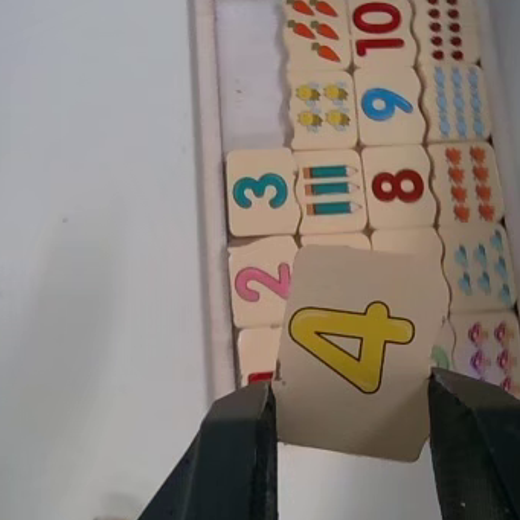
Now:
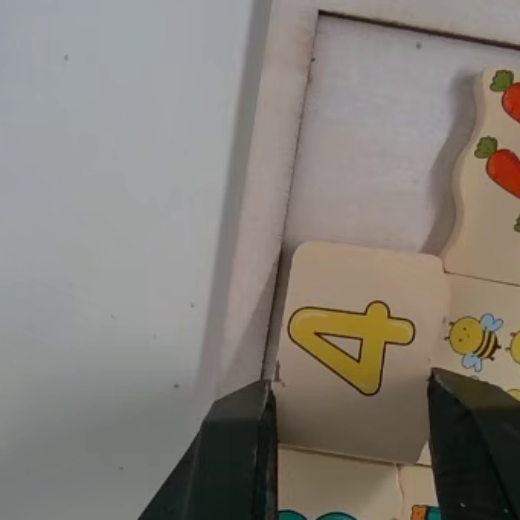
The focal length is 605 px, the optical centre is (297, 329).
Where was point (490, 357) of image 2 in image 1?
[317, 98]
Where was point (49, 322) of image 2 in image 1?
[121, 128]
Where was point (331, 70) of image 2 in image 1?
[223, 12]
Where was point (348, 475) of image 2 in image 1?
[268, 156]
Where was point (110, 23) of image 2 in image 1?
[132, 12]
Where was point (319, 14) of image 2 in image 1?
out of view
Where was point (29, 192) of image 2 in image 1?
[106, 78]
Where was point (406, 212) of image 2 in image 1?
[266, 54]
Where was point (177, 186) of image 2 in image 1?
[169, 64]
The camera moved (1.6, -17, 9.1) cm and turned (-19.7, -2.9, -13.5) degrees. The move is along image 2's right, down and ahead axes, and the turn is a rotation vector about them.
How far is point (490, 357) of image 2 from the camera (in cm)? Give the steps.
Match in image 1: (317, 98)
Lens distortion: small
Without the rotation = (317, 98) rotated by (19.7, 2.9, 13.5) degrees = (450, -171)
Shift in y = -171 - 357 = -528 px
Pixels from centre = -171 - 329 = -500 px
Depth = (focal length · move down - pixels from centre · move ahead) / shift = (605 · (-17) - (-500) · 9.1) / (-528) = (-10285 - (-4550)) / (-528) = -5735 / (-528) = 10.9 cm
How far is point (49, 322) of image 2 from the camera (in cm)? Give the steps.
Match in image 1: (121, 128)
Lens distortion: small
Without the rotation = (121, 128) rotated by (19.7, 2.9, 13.5) degrees = (209, -182)
Shift in y = -182 - 322 = -504 px
Pixels from centre = -182 - 329 = -511 px
Depth = (focal length · move down - pixels from centre · move ahead) / shift = (605 · (-17) - (-511) · 9.1) / (-504) = (-10285 - (-4650.1)) / (-504) = -5634.9 / (-504) = 11.2 cm
